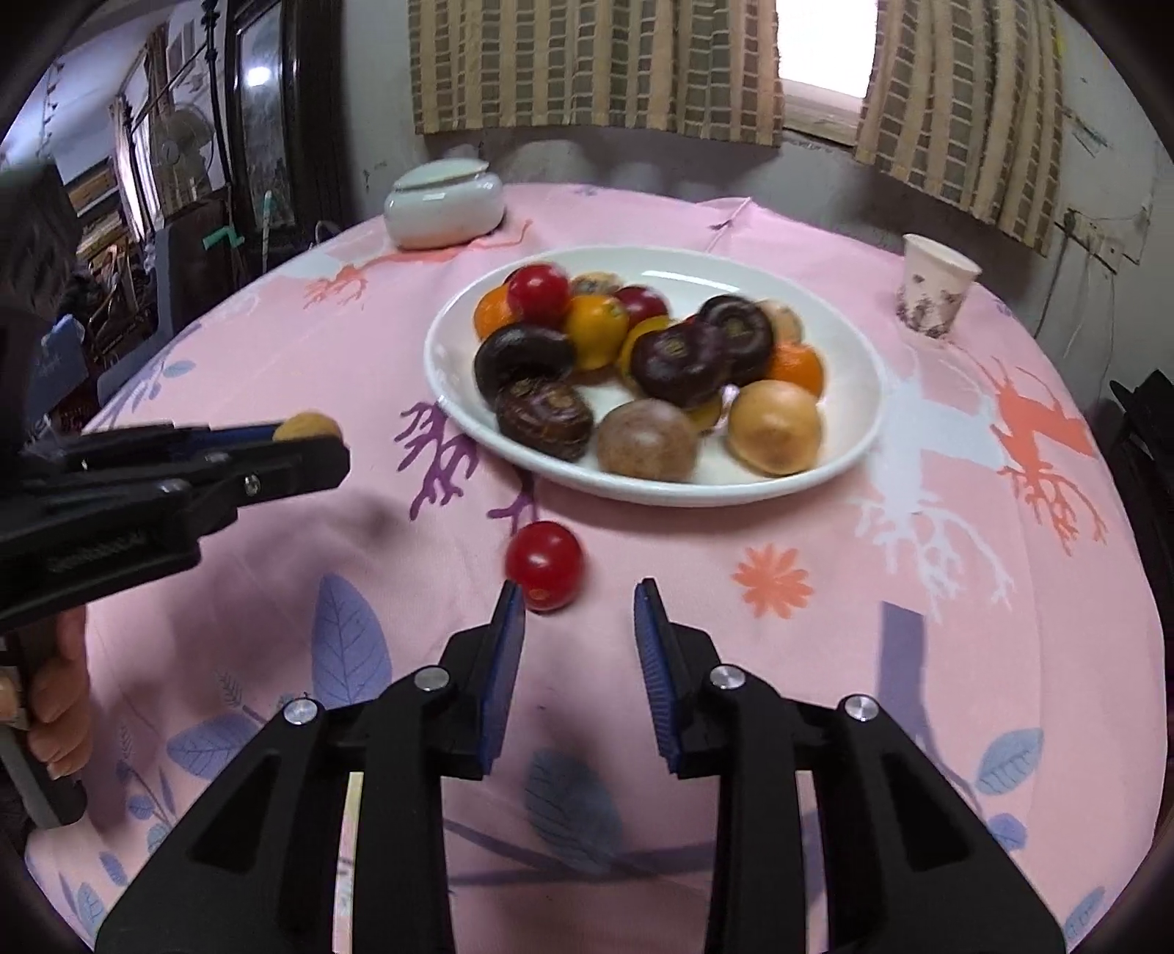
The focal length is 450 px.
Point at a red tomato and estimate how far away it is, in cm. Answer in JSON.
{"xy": [544, 558], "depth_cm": 14.5}
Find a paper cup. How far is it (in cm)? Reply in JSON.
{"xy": [939, 276], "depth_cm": 23.8}
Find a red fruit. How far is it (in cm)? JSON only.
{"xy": [642, 303], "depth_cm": 22.7}
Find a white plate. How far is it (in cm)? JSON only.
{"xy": [687, 279], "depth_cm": 30.4}
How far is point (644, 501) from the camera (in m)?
0.158
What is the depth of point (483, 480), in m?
0.188
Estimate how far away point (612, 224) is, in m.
0.418
